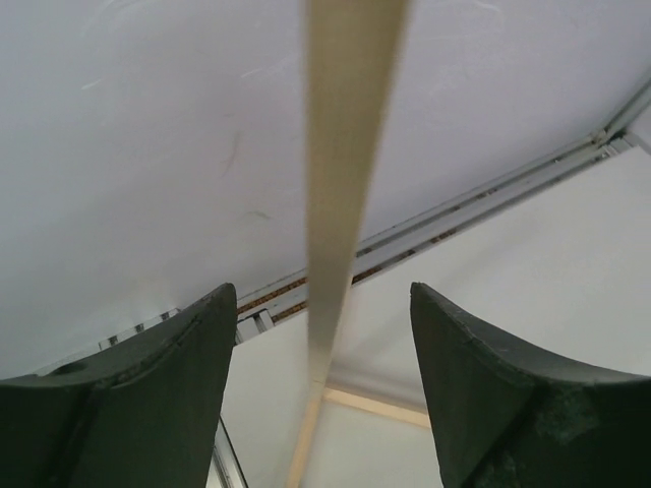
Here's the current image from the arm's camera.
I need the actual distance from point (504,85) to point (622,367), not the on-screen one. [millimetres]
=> 342 millimetres
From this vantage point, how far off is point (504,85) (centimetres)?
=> 40.3 centimetres
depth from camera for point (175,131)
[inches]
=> 10.1 inches
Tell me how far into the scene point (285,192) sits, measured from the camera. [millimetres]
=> 375 millimetres
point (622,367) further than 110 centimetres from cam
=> no
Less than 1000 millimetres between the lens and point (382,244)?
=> yes
